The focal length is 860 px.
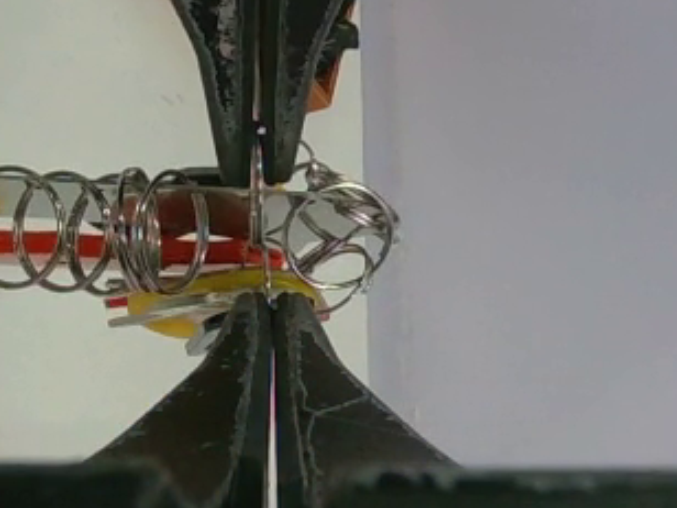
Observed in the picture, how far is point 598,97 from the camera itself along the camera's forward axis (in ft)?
2.258

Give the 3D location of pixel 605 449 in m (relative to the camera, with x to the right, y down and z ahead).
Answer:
(0.192, 0.141, 0.638)

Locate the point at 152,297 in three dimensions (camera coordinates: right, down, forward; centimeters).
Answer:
(-3.5, 0.8, 15.9)

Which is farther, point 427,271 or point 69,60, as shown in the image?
point 427,271

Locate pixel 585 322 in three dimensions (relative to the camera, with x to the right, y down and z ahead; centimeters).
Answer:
(18.6, 5.1, 66.2)

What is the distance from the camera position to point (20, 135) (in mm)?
439

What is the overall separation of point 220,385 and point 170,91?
0.473 m

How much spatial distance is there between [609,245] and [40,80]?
43.1 cm

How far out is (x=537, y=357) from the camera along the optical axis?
0.677 metres

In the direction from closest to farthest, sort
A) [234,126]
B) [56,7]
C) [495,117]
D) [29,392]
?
[234,126], [29,392], [56,7], [495,117]

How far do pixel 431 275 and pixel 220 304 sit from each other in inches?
23.24

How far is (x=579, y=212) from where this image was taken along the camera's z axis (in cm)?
68.0

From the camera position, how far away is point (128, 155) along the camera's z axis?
1.666 ft

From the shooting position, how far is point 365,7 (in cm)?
82.3

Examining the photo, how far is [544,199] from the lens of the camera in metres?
0.698

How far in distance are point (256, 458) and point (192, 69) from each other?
0.518 m

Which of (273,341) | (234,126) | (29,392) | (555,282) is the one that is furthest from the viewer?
(555,282)

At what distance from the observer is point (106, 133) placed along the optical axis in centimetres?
49.3

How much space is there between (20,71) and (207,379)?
0.391 metres

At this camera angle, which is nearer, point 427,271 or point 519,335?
point 519,335

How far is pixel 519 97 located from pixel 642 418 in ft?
0.896

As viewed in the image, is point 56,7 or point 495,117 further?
point 495,117

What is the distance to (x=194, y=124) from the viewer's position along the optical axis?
1.853 feet
